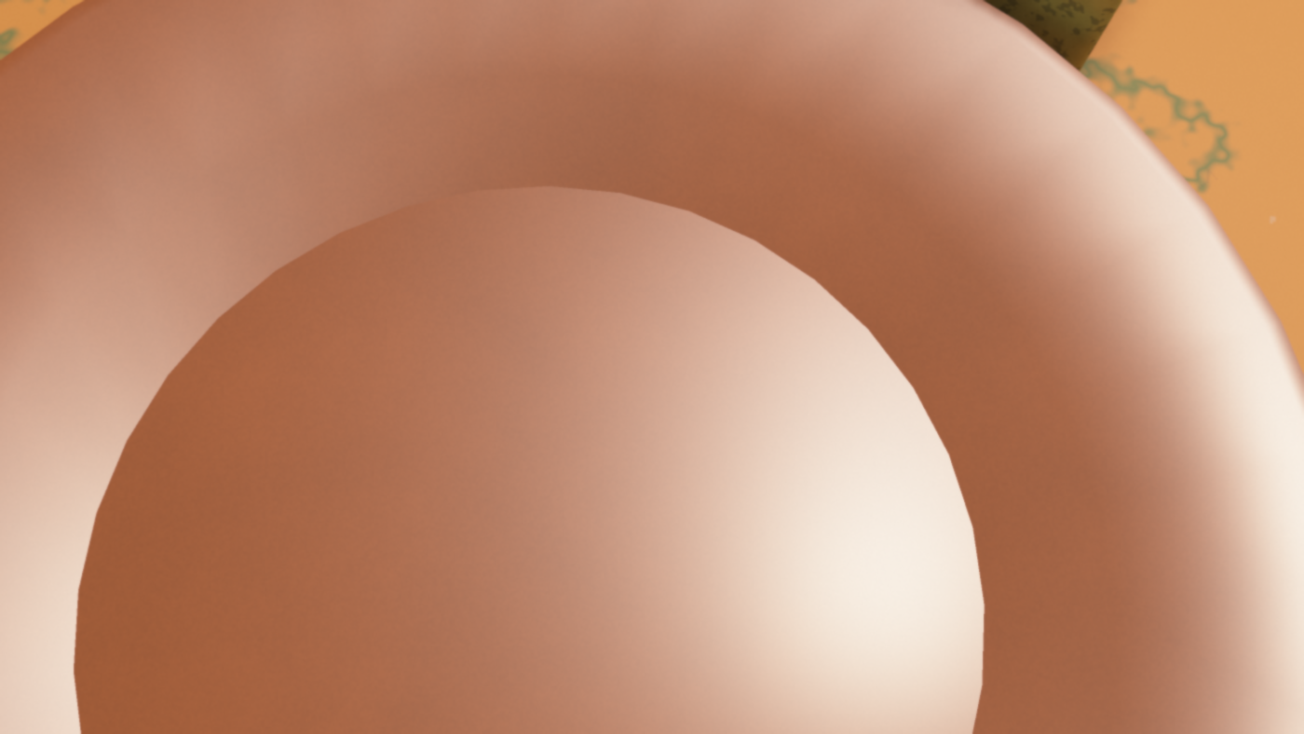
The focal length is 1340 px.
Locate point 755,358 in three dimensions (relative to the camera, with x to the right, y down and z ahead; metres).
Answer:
(0.018, -0.002, 0.227)

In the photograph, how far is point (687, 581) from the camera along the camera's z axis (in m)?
0.215

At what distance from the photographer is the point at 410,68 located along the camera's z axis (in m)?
0.235

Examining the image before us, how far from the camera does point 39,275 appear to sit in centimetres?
22.1

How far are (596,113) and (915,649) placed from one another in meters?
0.106

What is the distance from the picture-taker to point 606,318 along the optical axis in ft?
0.750

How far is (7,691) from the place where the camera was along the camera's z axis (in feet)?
0.675

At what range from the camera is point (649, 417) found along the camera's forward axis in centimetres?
22.3

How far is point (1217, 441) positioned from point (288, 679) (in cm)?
15.0

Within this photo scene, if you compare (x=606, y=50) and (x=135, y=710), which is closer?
(x=135, y=710)

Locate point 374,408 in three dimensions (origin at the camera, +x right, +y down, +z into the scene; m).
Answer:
(-0.046, 0.007, 0.223)

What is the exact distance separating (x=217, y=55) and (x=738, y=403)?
0.353 feet

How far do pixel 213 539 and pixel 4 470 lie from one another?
35 millimetres

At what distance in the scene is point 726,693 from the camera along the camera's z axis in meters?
0.210

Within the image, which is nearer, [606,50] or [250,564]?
[250,564]

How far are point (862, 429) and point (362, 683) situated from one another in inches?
3.55

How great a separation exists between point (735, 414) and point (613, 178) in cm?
4.8

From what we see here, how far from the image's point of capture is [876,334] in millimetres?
228

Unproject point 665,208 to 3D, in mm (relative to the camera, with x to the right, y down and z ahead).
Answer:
(2, -28, 235)

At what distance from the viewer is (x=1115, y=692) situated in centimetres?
20.4
